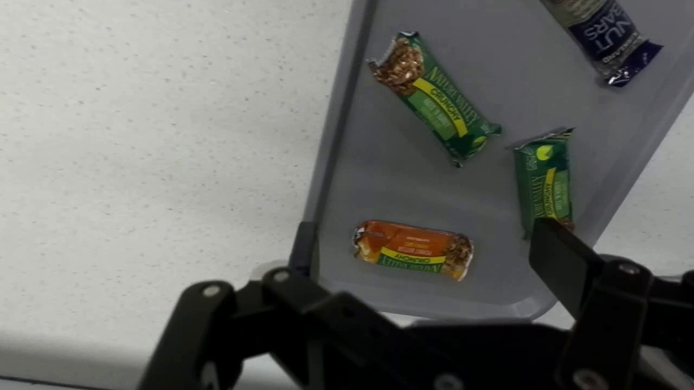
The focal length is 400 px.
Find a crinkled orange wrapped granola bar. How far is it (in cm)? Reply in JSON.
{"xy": [412, 248], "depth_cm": 38.8}
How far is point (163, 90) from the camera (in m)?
0.331
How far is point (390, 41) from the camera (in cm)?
32.1
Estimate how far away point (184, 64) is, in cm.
32.3
